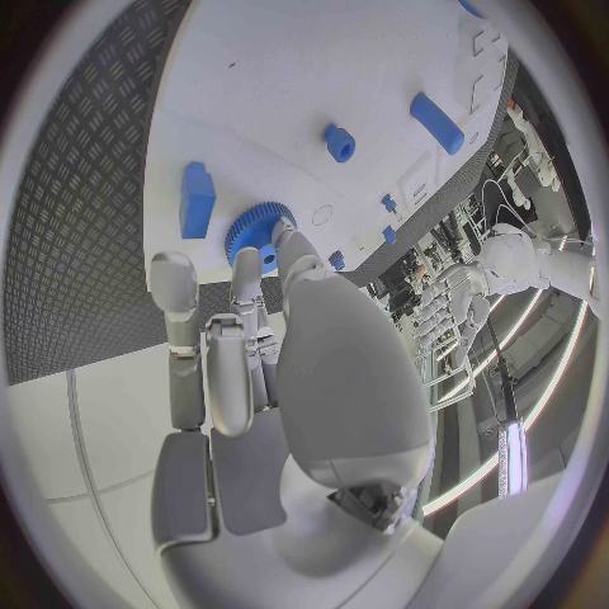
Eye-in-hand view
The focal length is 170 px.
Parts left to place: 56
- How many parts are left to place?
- 56 parts
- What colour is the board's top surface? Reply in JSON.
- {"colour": "white"}
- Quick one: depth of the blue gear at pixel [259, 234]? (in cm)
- 12 cm.
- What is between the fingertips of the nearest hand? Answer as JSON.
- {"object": "gear"}
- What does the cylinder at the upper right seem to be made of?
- It seems to be made of plastic.
